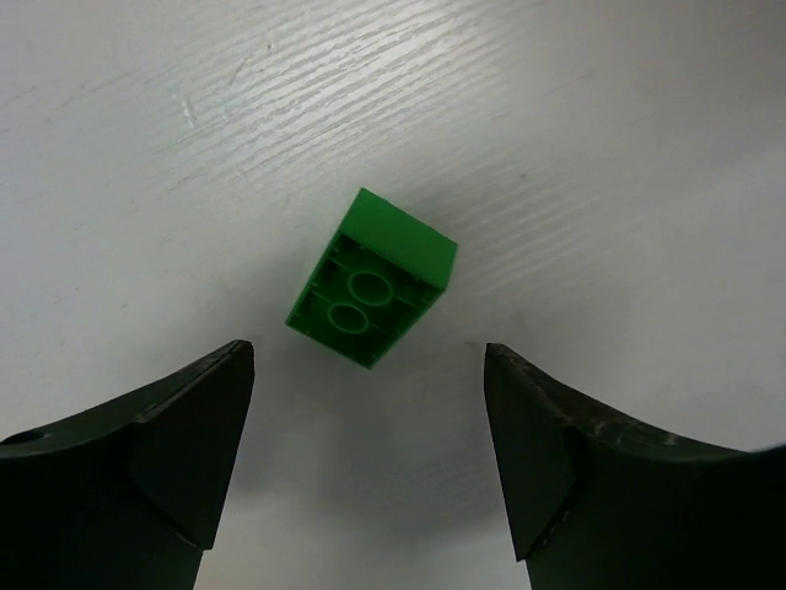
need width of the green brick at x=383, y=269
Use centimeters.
3.1
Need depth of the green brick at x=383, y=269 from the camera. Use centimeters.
12.8
